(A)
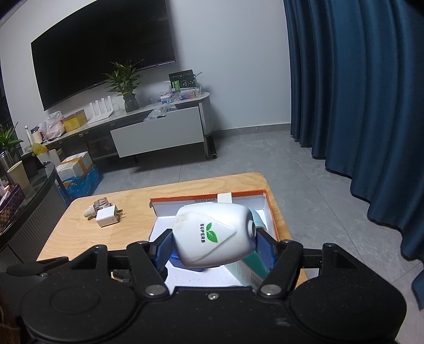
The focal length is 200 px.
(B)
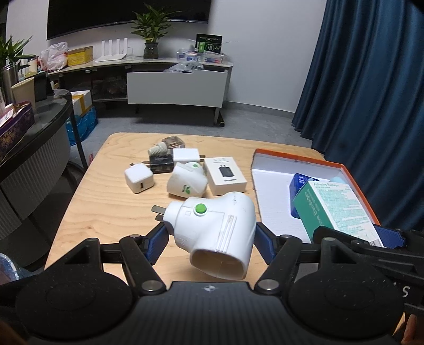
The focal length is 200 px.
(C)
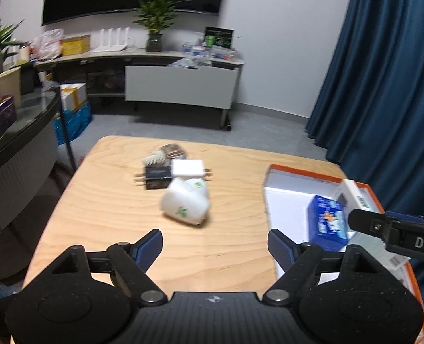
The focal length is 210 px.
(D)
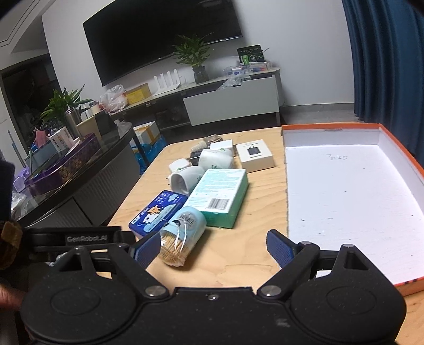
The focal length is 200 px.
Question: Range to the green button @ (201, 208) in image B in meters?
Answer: 0.13

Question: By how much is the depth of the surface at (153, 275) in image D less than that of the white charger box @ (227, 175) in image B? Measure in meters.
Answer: 0.11

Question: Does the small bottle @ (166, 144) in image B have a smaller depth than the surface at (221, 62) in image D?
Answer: yes

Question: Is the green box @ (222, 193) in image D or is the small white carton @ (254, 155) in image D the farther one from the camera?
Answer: small white carton

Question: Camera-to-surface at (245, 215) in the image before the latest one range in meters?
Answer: 0.30

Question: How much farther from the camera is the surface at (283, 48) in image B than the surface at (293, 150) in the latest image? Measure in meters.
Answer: 0.87

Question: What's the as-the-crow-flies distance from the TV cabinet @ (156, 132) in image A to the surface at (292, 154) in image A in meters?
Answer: 0.91

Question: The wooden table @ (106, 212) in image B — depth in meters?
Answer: 0.27

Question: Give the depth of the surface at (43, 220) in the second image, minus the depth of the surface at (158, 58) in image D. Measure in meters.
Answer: -0.76

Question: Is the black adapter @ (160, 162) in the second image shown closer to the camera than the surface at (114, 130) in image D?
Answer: yes

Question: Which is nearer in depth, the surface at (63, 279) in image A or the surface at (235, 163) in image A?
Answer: surface at (63, 279) in image A

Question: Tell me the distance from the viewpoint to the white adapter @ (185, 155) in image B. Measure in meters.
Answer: 0.36

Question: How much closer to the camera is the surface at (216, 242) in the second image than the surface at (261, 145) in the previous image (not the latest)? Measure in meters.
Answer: 1.15

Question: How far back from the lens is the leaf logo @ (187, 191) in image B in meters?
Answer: 0.29

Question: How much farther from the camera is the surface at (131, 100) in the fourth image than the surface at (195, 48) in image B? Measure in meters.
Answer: 0.25

